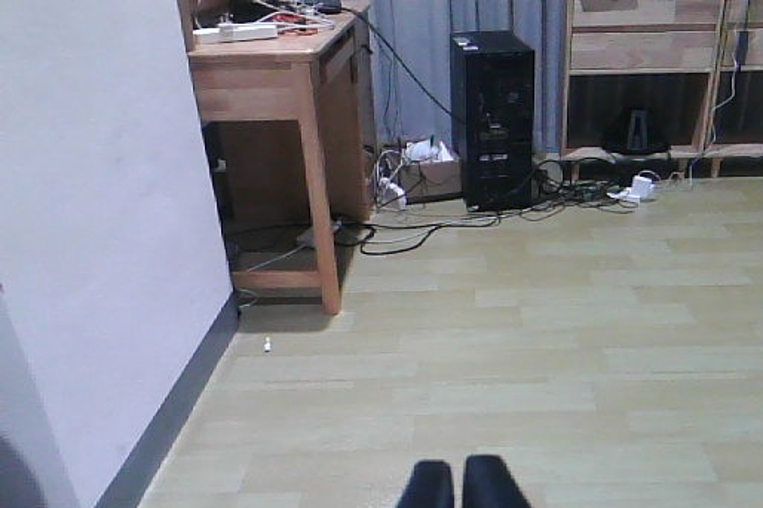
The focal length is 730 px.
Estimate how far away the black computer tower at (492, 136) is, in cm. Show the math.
True size ≈ 68.2 cm
Endpoints: (492, 31), (492, 210)
Size in pixels = 210 − 31 = 179 px
Depth = focal length × true size ÷ size in pixels = 730 × 68.2 ÷ 179 = 278.1 cm
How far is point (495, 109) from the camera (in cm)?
269.3
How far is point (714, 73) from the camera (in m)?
2.928
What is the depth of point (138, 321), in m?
1.472
